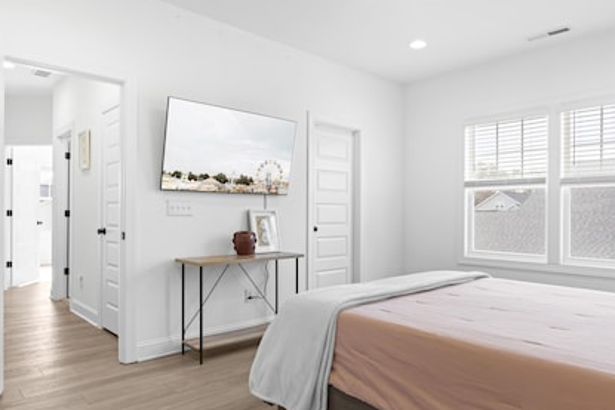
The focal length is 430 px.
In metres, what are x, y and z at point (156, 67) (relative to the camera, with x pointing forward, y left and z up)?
(3.51, 1.20, 1.10)

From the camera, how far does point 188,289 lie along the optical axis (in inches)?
144

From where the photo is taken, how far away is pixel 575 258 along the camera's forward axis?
410 centimetres

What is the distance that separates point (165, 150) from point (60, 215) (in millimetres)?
3034

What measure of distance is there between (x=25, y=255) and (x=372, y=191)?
5.69 metres

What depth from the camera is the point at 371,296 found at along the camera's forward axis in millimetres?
2203

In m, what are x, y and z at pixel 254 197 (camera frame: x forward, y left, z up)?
(4.12, 0.50, 0.07)

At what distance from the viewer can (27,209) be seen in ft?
23.7

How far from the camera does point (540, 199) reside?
436cm

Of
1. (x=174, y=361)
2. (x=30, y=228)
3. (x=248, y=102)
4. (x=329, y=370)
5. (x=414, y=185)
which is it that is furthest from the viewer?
(x=30, y=228)

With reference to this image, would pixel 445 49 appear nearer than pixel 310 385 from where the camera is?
No

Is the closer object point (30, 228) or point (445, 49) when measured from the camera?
point (445, 49)

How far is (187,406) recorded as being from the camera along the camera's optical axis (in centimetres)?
257

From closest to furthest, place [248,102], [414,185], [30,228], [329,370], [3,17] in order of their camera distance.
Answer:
[329,370]
[3,17]
[248,102]
[414,185]
[30,228]

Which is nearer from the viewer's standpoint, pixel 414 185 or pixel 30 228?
pixel 414 185

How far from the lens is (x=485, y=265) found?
472cm

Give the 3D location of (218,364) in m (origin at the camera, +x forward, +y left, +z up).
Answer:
(3.28, 0.67, -1.23)

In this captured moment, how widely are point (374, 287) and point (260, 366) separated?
76 centimetres

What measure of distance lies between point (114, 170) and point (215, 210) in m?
1.13

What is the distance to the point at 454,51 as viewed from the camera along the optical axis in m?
4.43

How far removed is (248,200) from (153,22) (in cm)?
166

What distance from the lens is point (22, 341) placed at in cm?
388

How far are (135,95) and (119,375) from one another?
6.84ft
